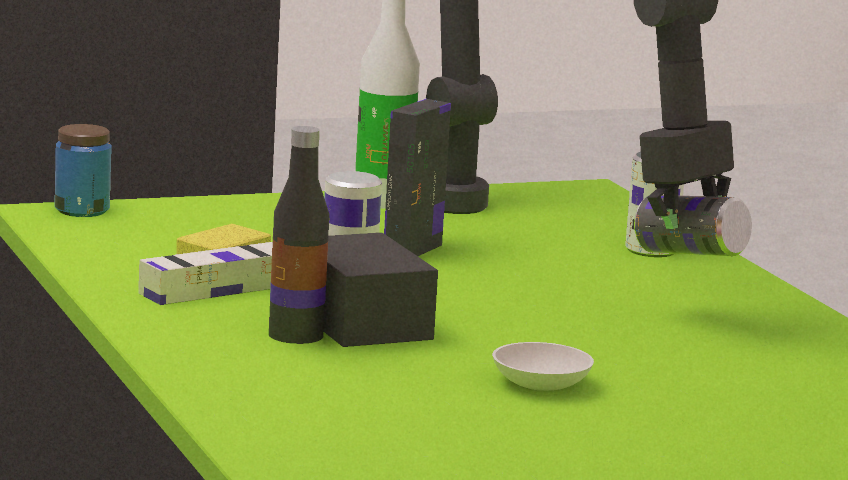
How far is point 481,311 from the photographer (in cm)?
298.4

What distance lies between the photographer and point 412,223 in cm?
315.8

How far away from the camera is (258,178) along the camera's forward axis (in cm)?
444.2

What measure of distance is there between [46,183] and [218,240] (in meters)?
1.271

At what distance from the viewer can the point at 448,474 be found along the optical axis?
2473 mm

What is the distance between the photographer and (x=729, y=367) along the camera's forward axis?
2839mm

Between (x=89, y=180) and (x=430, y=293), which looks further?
(x=89, y=180)

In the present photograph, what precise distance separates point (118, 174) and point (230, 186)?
0.198 m

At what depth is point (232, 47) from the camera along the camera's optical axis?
436.1 cm

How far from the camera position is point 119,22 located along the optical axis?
4.276 meters

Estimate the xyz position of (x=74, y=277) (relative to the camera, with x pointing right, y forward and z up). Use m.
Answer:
(-0.403, 3.020, -0.043)

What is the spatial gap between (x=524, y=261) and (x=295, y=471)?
80.0 cm

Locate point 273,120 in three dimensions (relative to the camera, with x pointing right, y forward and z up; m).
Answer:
(-0.254, 4.424, 0.202)

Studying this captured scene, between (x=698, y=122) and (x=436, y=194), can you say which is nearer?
(x=698, y=122)

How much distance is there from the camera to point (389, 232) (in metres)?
3.170

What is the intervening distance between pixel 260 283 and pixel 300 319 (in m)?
0.197

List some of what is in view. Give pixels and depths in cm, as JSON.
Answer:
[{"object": "jar", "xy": [83, 170], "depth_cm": 325.0}, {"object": "box", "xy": [417, 175], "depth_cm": 314.7}]

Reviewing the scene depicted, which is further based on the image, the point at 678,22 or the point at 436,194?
the point at 436,194
